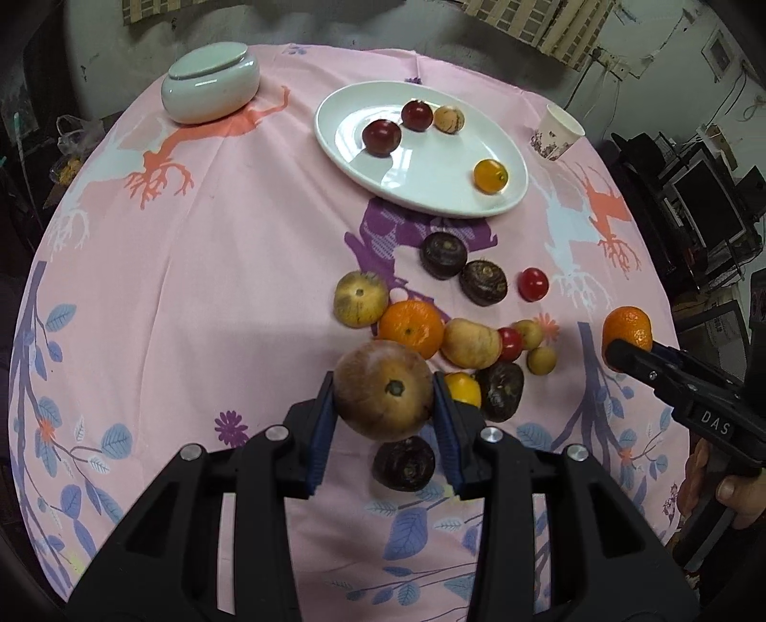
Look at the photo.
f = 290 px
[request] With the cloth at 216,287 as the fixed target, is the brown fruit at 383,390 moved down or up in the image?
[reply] Up.
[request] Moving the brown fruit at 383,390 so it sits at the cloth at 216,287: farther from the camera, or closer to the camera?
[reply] Farther.
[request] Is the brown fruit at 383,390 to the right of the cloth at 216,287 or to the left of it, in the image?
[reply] Right.
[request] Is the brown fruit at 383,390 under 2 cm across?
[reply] No.
